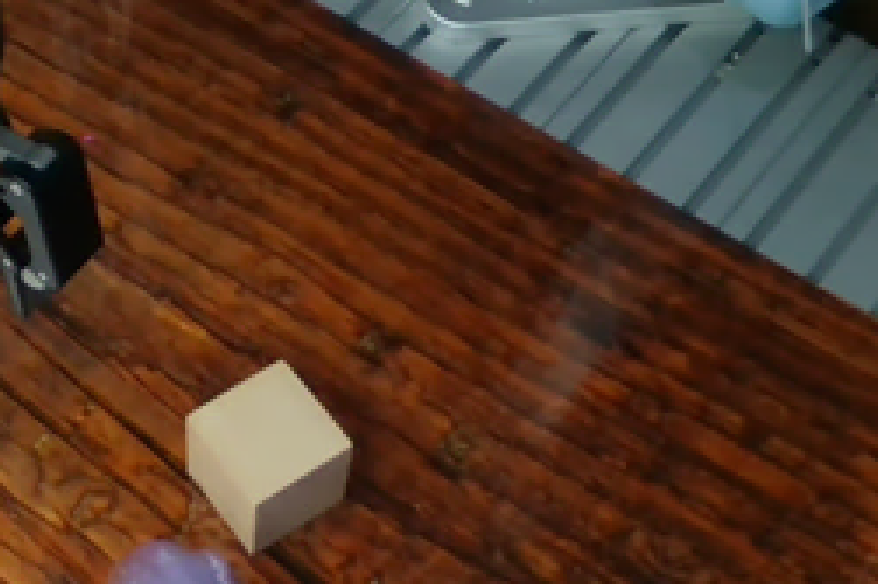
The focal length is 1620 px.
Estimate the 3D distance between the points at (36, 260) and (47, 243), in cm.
1.6
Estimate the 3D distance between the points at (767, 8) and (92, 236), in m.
0.487
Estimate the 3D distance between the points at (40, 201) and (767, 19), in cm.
52.6
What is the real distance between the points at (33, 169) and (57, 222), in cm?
2.6
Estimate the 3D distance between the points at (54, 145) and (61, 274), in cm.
5.3
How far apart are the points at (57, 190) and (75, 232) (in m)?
0.034
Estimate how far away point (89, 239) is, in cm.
58.4
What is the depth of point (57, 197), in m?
0.562
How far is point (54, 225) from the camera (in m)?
0.561
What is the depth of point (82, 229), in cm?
58.2
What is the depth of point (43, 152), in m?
0.544
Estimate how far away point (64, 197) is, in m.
0.562
